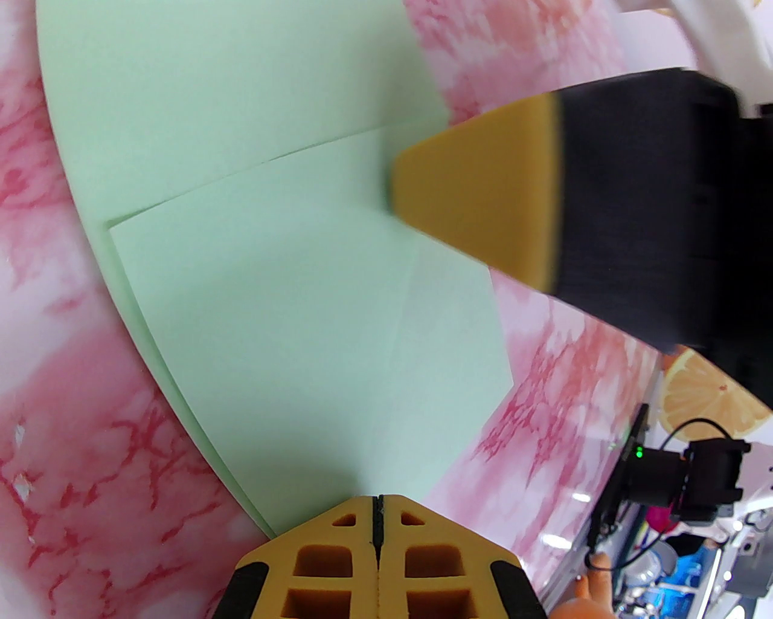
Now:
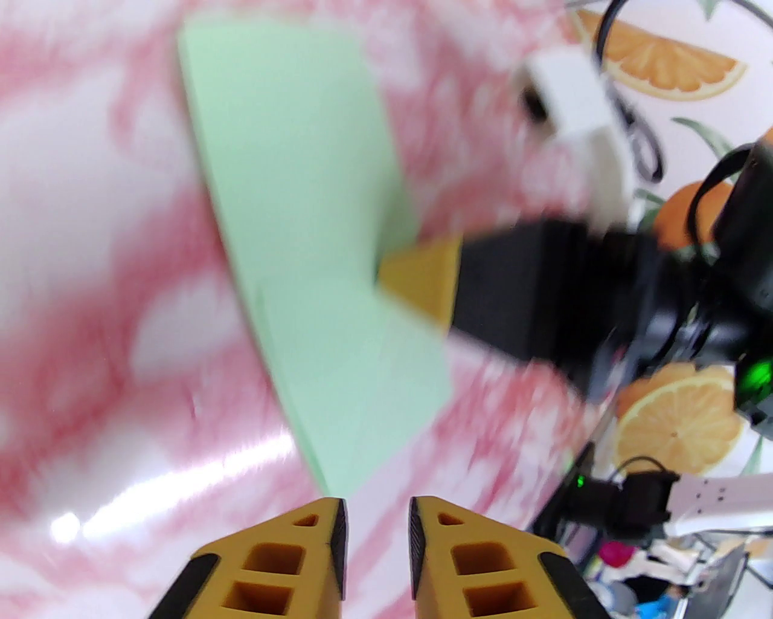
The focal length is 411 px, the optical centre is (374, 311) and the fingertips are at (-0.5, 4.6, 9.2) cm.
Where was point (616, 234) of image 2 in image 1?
[766, 119]
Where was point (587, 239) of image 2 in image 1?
[739, 115]
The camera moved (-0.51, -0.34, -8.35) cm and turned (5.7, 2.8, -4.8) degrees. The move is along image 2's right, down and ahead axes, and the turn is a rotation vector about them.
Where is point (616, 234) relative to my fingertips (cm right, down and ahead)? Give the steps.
Match in image 1: (766, 119)
Lens distortion: too large to triangulate
Estimated depth ≈ 13.2 cm
Right of the camera ≈ 9.1 cm
Down from the camera ≈ -2.9 cm
Offset = (right, down, depth) − fingertips = (9.1, -2.9, 13.2) − (-0.5, 4.6, 9.2) = (9.6, -7.5, 4.0) cm
Would the fingertips close on that exact spot? no
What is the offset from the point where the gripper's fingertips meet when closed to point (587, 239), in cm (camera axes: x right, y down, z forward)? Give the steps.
Match in image 1: (739, 115)
Lens distortion: too large to triangulate
Estimated depth ≈ 14.3 cm
Right of the camera ≈ 8.4 cm
Down from the camera ≈ -2.8 cm
Offset = (right, down, depth) − fingertips = (8.4, -2.8, 14.3) − (-0.5, 4.6, 9.2) = (8.9, -7.4, 5.1) cm
Would the fingertips close on that exact spot? no
